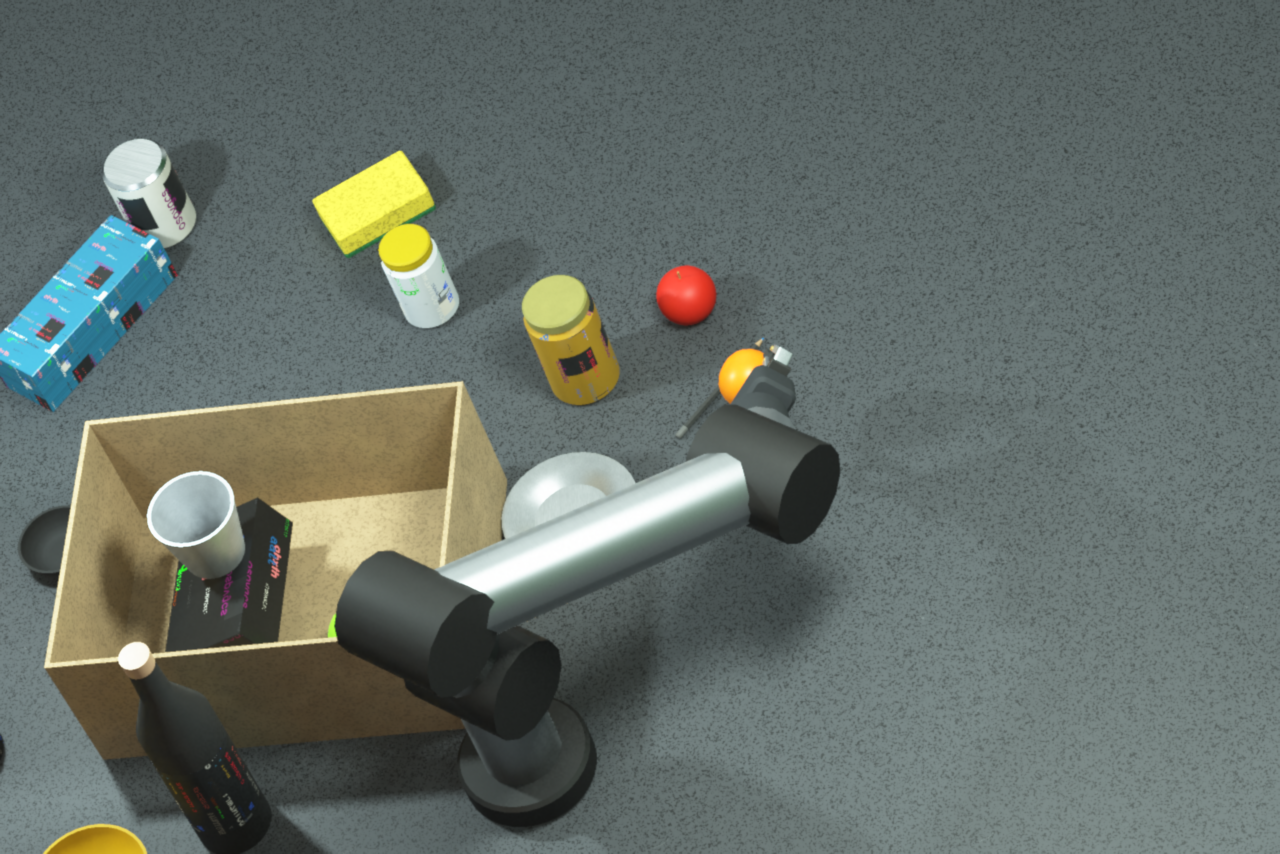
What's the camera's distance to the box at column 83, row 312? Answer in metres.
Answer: Around 4.42 m.
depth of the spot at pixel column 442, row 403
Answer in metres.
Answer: 4.12 m.
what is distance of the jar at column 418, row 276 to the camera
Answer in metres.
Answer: Its depth is about 4.31 m.
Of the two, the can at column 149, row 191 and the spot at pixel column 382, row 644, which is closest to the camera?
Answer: That would be the spot at pixel column 382, row 644.
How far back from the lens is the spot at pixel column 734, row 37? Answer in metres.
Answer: Its depth is about 4.52 m.
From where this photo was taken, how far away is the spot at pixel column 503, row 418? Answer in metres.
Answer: Its depth is about 4.28 m.
